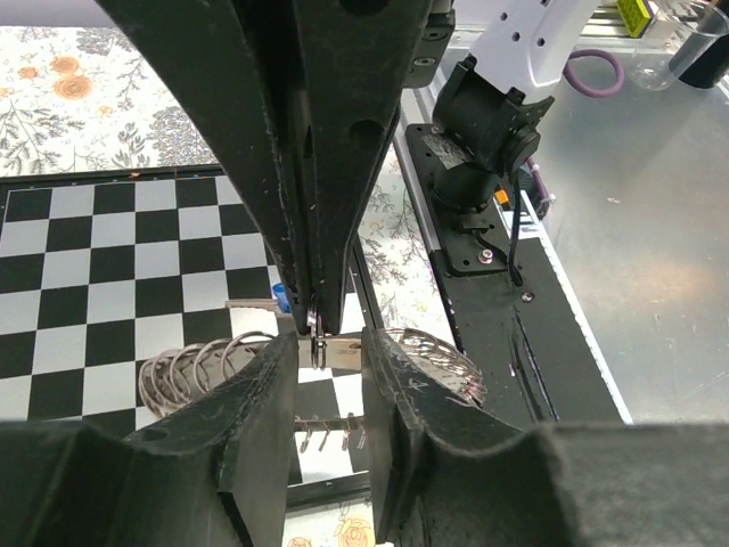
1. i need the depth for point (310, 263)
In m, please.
0.133 m
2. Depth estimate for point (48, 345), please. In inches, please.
13.6 in
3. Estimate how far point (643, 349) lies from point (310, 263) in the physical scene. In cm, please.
43.3 cm
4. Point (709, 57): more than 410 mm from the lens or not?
Yep
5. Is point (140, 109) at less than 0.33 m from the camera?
Nope
